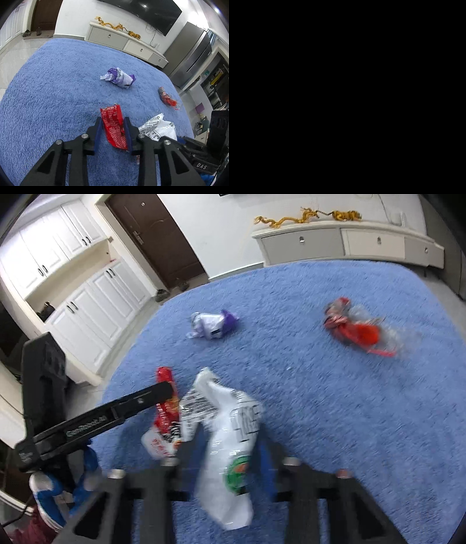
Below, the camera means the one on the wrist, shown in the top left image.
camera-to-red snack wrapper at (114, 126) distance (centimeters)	12
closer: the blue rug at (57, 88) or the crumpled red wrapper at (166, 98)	blue rug
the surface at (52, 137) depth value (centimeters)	9
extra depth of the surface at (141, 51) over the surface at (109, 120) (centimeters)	127
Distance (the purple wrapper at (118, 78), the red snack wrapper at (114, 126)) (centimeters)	10
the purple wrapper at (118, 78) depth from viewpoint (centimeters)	17
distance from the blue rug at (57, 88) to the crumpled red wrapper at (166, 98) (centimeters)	27
